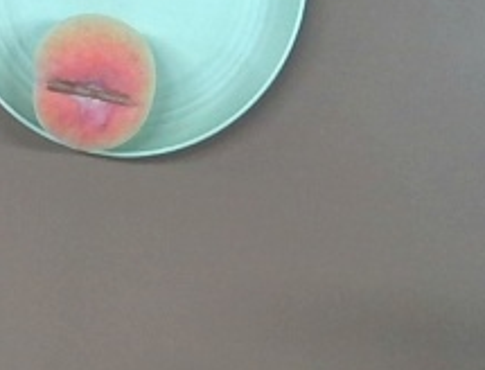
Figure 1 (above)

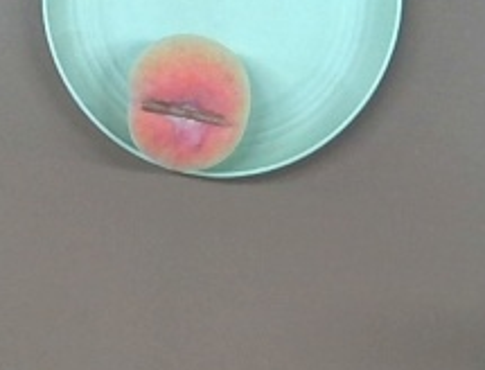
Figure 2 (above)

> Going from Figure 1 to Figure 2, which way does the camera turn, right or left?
left
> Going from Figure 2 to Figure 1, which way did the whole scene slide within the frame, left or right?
left
